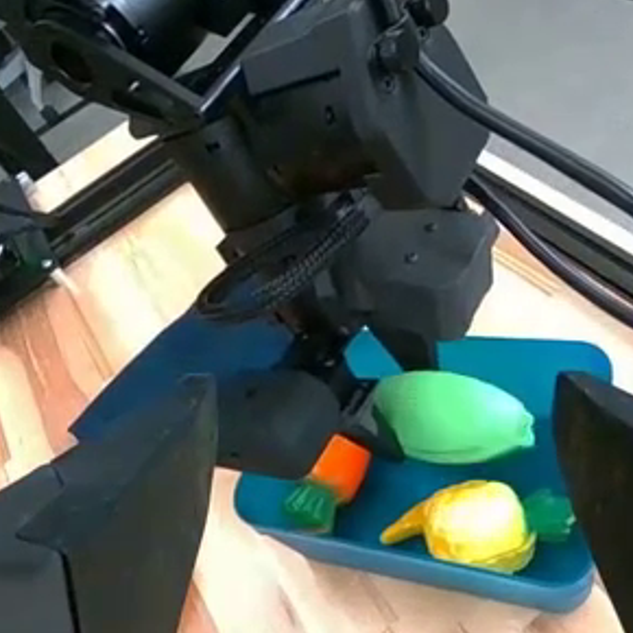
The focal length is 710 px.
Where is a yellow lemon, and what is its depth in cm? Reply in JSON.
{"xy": [476, 522], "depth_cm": 34.3}
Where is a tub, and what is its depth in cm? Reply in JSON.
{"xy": [553, 354], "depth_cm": 37.8}
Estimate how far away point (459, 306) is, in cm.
30.8
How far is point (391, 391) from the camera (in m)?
0.378
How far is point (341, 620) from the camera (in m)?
0.385
